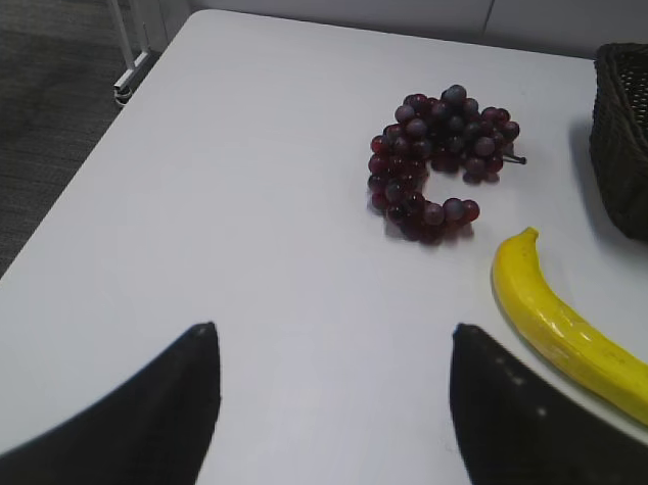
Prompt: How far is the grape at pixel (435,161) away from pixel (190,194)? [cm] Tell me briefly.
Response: The vector from the grape at pixel (435,161) to pixel (190,194) has a length of 24.6 centimetres.

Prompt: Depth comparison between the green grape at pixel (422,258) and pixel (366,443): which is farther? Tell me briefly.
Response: This photo doesn't show any green grape.

